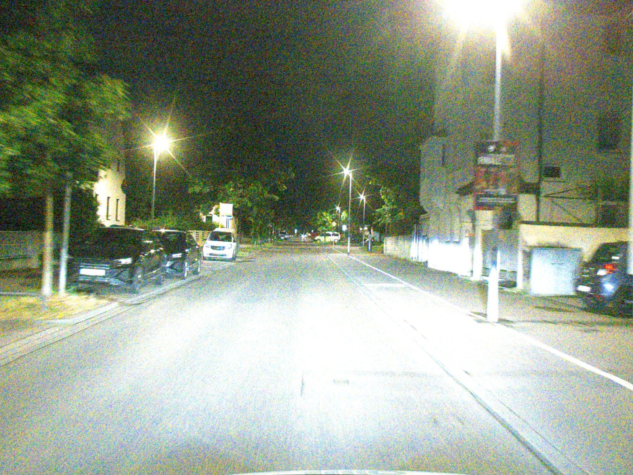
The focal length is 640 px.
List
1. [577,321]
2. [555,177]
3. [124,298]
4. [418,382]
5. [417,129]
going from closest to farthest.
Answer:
[418,382] < [577,321] < [124,298] < [555,177] < [417,129]

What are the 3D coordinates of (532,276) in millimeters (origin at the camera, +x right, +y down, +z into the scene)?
(5903, 1001, 17430)

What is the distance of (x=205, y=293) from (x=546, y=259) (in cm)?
914

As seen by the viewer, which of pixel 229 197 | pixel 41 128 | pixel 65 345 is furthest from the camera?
pixel 229 197

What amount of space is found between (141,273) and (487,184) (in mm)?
8629

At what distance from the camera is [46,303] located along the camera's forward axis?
1068 cm

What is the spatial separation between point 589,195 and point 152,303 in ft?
43.3

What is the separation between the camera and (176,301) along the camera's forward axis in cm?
1385

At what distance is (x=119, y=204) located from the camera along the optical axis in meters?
42.3

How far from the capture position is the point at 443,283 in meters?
19.9

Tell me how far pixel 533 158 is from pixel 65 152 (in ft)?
52.4

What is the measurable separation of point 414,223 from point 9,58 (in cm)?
2829

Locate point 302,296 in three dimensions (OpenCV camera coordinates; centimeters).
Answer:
(-36, 139, 1576)

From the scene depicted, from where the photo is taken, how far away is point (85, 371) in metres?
6.93

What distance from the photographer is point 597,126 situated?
21.9 m

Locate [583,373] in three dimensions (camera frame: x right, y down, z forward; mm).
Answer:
(2846, 1384, 6794)

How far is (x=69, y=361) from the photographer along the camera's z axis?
24.8 feet

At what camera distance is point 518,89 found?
22891mm

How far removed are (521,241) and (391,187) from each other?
85.0ft

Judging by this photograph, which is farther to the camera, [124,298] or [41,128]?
[124,298]

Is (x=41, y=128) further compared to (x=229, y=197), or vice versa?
(x=229, y=197)

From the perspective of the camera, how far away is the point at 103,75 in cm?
1270

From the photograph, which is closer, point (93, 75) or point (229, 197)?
point (93, 75)
